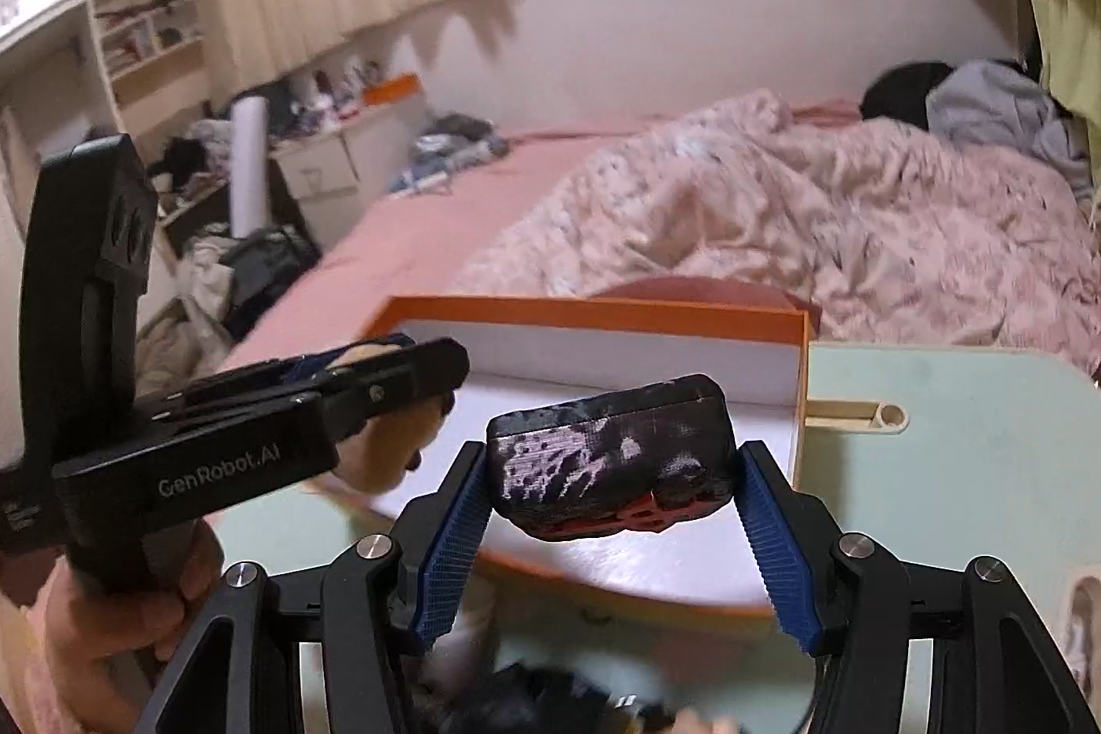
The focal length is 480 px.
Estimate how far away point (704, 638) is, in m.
0.166
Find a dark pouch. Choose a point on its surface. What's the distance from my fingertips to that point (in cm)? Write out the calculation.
Where the fingertips would meet: pixel (617, 459), depth ≈ 12.9 cm
Dark pouch: pixel (606, 452), depth ≈ 10.2 cm
Ahead = object depth - fingertip depth = 10.2 - 12.9 = -2.7 cm
Right of the fingertips ≈ -0.2 cm
Down from the fingertips ≈ -0.9 cm
Total distance = sqrt(ahead^2 + right^2 + down^2) = sqrt((-2.7)^2 + (-0.2)^2 + (-0.9)^2) = 2.9 cm
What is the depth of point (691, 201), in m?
0.548
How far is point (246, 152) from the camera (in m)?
1.233
